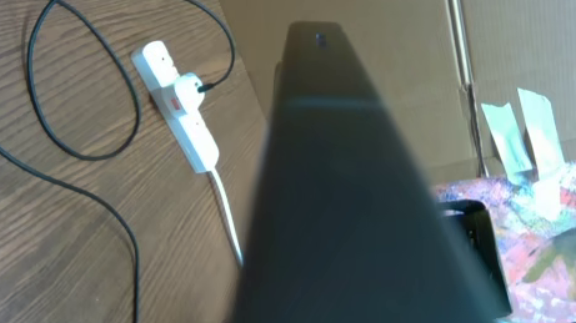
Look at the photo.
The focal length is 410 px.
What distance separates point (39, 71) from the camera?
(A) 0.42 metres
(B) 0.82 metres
(A)
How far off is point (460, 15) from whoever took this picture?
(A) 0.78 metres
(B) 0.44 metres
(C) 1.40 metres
(A)
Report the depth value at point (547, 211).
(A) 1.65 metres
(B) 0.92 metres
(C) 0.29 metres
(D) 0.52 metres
(B)
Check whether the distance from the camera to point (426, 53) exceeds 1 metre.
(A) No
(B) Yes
(A)
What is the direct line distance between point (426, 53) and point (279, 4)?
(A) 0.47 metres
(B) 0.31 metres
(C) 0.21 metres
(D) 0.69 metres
(B)
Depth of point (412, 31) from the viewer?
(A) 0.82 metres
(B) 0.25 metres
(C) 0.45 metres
(A)
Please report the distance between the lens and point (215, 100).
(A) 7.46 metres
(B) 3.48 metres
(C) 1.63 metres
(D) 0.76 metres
(D)
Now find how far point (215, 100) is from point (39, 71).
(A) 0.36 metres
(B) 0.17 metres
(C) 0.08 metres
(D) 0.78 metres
(A)
